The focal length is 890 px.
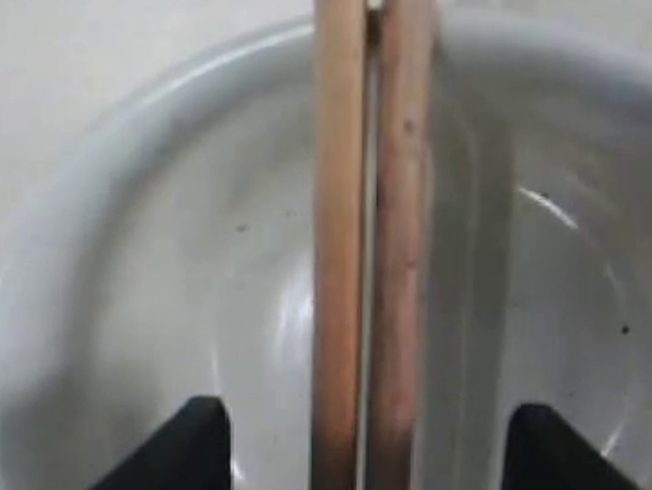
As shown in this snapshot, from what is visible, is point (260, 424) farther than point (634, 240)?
Yes

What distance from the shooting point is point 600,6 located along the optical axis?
0.15m

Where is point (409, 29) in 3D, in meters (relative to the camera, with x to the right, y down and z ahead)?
(0.009, -0.023, 0.096)

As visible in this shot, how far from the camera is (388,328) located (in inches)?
4.07

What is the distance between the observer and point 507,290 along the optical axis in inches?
6.26

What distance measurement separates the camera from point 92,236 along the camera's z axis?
130mm

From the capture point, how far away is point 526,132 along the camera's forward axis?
0.14 m

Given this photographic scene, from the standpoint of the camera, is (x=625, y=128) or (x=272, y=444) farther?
(x=272, y=444)

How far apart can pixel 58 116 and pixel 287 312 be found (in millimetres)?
59

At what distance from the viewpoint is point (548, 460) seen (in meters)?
0.10

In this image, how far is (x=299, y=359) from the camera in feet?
0.55

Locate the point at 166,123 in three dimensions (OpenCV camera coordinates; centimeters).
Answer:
(-2.1, -1.6, 11.6)

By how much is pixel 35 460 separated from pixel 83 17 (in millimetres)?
82

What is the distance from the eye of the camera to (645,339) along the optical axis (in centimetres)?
15.5

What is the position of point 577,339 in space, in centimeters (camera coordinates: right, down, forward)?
(4.5, 1.7, 15.9)

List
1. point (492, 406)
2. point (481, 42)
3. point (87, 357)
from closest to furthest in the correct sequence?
point (481, 42) → point (87, 357) → point (492, 406)

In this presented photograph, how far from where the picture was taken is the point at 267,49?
0.353 ft

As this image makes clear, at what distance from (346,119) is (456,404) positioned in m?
0.09

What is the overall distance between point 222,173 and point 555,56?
5.9 centimetres

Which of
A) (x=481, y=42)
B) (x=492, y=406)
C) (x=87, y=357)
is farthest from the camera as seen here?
(x=492, y=406)

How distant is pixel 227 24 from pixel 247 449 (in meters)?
0.08

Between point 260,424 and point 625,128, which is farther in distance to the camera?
point 260,424

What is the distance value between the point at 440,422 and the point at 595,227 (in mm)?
47
